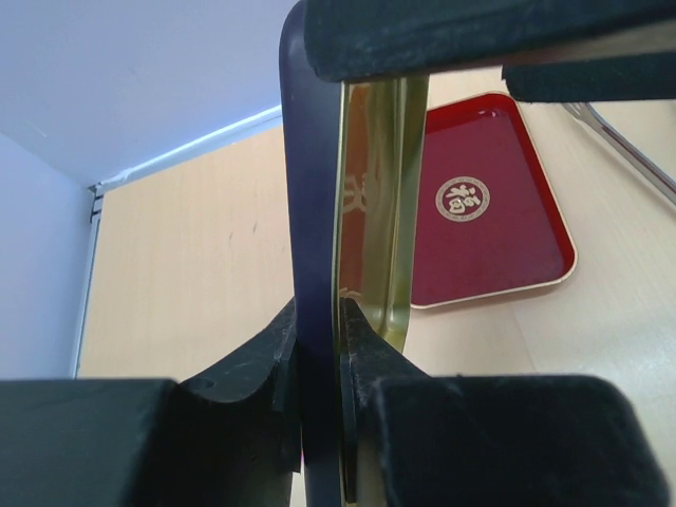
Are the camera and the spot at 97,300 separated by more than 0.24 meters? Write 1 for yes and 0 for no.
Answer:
1
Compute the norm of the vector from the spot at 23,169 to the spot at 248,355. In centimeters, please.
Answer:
65.2 centimeters
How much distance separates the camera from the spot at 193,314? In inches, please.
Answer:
19.2 inches
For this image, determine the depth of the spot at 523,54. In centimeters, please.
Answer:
4.2 centimeters
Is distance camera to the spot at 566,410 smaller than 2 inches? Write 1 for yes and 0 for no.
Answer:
1
